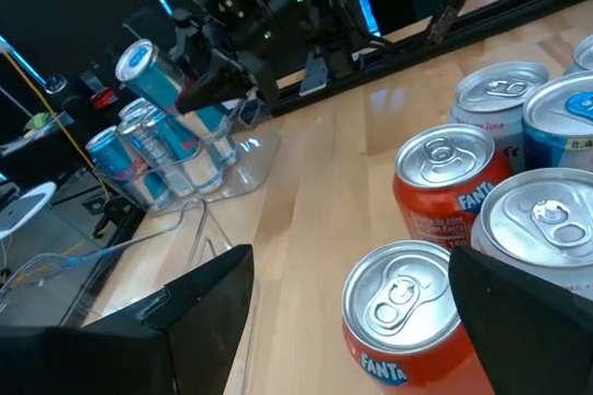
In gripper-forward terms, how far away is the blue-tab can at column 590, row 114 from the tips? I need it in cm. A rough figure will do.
7 centimeters.
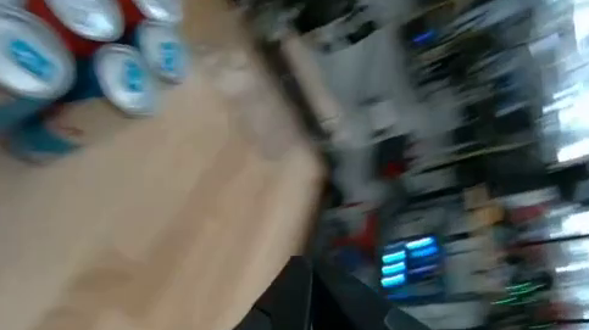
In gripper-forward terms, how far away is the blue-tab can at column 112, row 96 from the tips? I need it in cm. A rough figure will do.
18 centimeters.
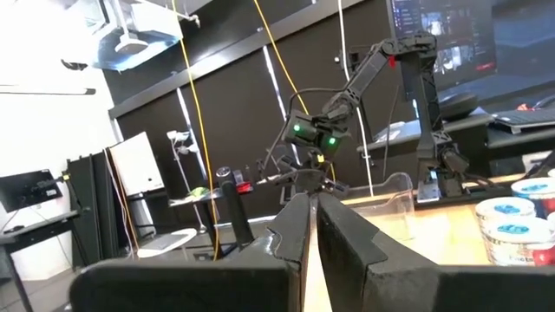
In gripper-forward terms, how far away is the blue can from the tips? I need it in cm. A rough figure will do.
20 centimeters.
